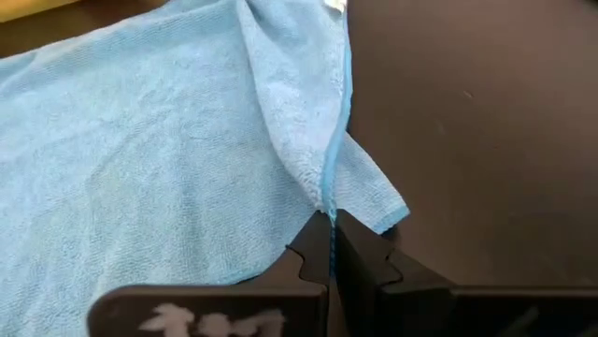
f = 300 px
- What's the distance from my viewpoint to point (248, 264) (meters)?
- 0.162 meters.
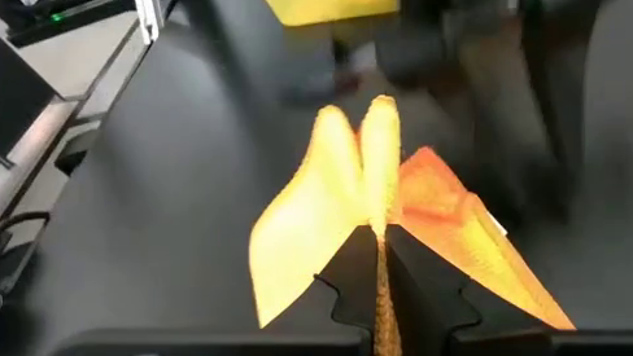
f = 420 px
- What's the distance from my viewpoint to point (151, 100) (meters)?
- 0.363 meters.
